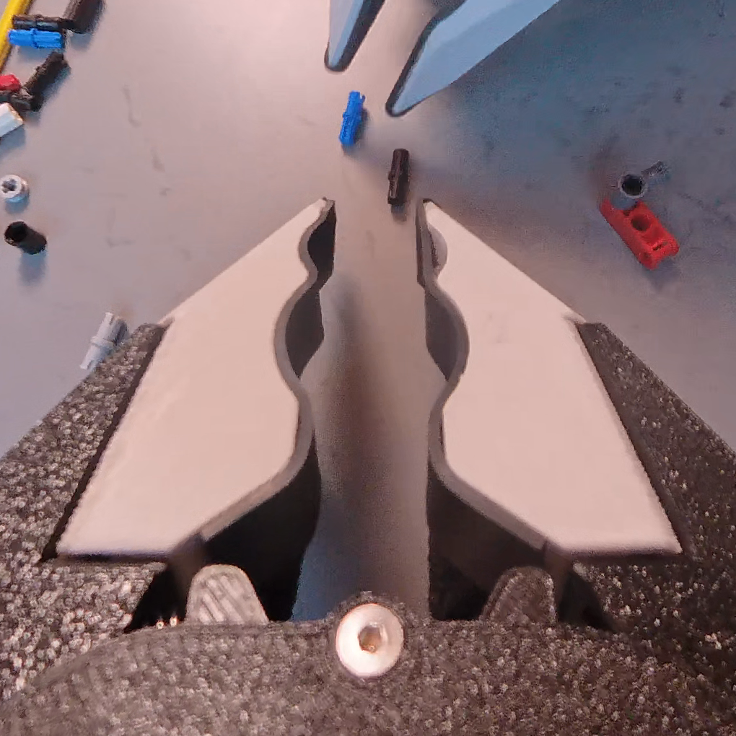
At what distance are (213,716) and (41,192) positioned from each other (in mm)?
167

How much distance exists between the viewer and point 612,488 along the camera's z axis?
73 mm

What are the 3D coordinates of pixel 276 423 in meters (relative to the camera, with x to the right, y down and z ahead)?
(-0.012, 0.006, 0.081)

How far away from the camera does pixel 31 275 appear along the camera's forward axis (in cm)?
16.8

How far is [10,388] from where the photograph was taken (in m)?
0.164

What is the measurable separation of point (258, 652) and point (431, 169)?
138 mm

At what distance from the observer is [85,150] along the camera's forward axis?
171 mm

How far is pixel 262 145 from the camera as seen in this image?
0.167 meters

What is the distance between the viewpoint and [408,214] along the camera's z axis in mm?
161

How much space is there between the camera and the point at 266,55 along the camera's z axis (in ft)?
0.561

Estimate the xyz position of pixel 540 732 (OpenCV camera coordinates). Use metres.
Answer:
(0.014, 0.028, 0.052)

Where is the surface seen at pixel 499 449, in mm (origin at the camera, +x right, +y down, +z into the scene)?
(17, 9, 77)

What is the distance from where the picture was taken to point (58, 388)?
0.534 ft

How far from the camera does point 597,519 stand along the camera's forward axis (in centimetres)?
7.0
